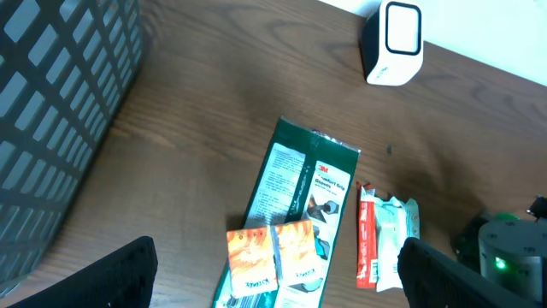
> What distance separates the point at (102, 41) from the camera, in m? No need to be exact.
Depth: 0.25 metres.
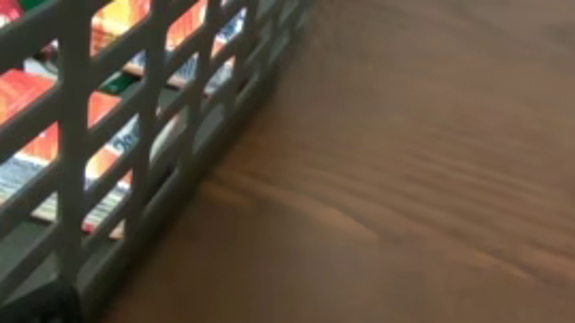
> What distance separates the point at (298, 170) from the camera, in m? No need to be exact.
Depth: 0.35 metres.
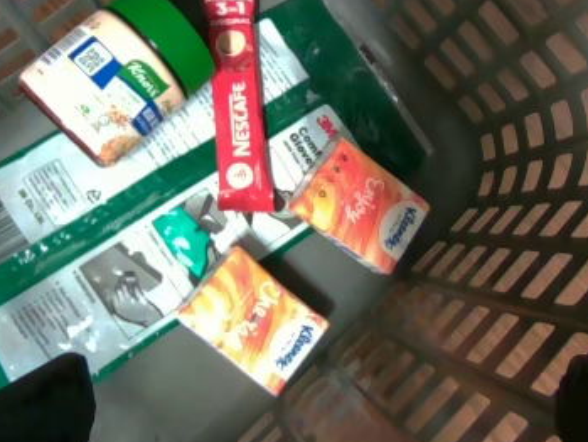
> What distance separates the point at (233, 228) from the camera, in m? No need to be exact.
Depth: 0.34 metres.
